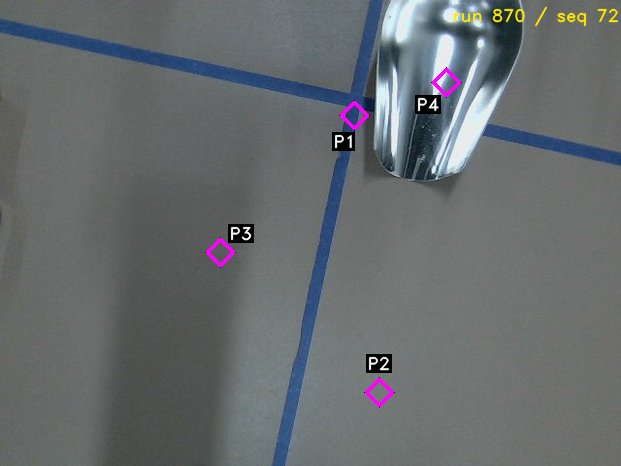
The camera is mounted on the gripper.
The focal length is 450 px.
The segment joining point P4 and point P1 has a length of 2.7 in.
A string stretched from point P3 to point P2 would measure 6.5 in.
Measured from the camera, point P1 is 13.5 in away.
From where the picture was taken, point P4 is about 12.4 in away.
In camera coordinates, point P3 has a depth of 13.5 in.
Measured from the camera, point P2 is 13.8 in away.
